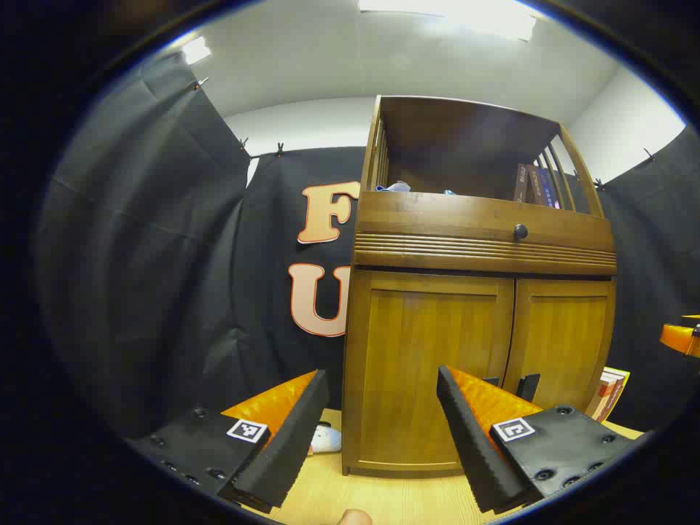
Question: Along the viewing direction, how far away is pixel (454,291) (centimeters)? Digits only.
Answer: 33

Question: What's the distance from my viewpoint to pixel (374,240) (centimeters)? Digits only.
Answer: 37

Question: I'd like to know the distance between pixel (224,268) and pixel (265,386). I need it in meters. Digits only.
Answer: 0.58

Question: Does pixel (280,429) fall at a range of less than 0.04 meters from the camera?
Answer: No.

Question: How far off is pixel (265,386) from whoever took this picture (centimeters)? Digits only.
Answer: 82

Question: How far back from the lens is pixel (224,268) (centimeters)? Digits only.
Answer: 85

